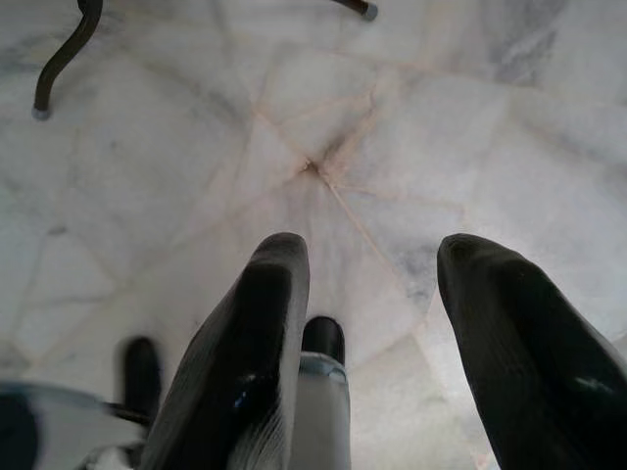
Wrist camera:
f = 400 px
Measure how far the spot at (431, 429) and the spot at (216, 229) are from each other.
A. 18.9 inches
B. 11.3 inches
C. 4.1 inches
D. 6.8 inches
A.
Measure how far the spot at (168, 353) and the spot at (151, 88) are from each other.
A. 37.0 inches
B. 20.3 inches
B.
Measure how far the spot at (345, 192) and the spot at (602, 321) are from each other.
A. 8.7 inches
B. 18.1 inches
B.
